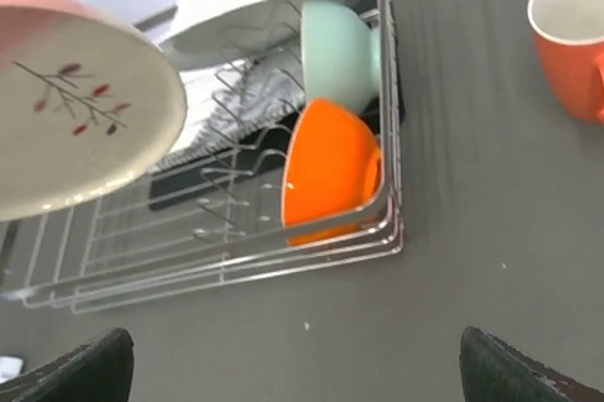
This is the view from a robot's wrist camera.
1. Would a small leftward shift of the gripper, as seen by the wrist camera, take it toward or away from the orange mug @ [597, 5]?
away from
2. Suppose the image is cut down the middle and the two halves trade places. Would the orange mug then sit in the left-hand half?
yes
